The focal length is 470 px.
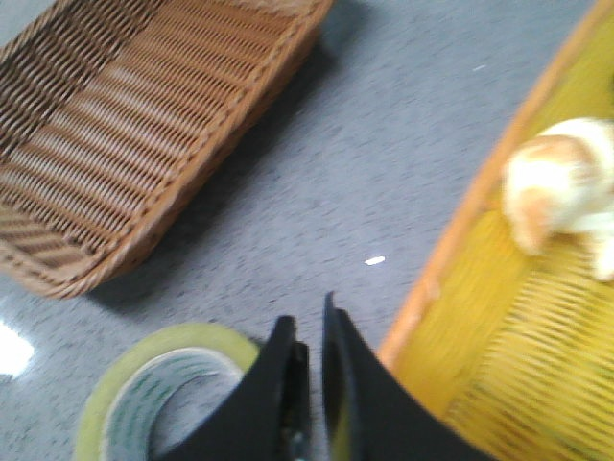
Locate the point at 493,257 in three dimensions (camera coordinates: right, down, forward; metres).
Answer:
(0.109, 0.022, 0.272)

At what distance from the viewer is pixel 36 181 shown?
1.321 ft

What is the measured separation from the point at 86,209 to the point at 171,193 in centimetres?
12.0

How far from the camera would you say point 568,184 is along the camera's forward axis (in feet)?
0.813

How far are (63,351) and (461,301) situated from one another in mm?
269

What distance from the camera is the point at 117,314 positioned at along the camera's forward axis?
339 mm

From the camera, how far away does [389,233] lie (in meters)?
0.334

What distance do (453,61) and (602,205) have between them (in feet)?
0.637

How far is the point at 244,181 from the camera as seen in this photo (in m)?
0.380

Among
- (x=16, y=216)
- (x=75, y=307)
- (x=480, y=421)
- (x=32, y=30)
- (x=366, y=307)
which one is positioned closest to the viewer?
(x=480, y=421)

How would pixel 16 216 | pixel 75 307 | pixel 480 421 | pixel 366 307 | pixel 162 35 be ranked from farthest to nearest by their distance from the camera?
pixel 162 35, pixel 16 216, pixel 75 307, pixel 366 307, pixel 480 421

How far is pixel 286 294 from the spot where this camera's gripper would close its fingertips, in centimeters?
21.0

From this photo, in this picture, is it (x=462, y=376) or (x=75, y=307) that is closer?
(x=462, y=376)

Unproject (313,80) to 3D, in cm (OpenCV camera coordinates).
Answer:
(0.8, -12.5, 42.4)

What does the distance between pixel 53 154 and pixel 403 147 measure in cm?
30.0

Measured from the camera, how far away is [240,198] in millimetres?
372

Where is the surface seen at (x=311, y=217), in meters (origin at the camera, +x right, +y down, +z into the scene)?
(0.005, -0.001, 0.352)

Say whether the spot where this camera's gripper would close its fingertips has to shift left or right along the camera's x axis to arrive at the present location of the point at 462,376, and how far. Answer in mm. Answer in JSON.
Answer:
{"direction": "right", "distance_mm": 83}

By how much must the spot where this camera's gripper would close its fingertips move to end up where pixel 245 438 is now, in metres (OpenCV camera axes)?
(-0.011, -0.001, -0.050)

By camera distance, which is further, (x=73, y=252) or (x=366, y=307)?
(x=73, y=252)

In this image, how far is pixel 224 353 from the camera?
0.261 metres

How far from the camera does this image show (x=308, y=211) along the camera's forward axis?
355 mm

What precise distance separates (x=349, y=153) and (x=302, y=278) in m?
0.112

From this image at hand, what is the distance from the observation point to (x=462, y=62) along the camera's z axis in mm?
404

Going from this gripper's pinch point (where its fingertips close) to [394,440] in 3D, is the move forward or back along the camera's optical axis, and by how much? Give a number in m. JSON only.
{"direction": "back", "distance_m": 0.052}

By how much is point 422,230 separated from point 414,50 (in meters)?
0.182

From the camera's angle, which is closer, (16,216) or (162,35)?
(16,216)
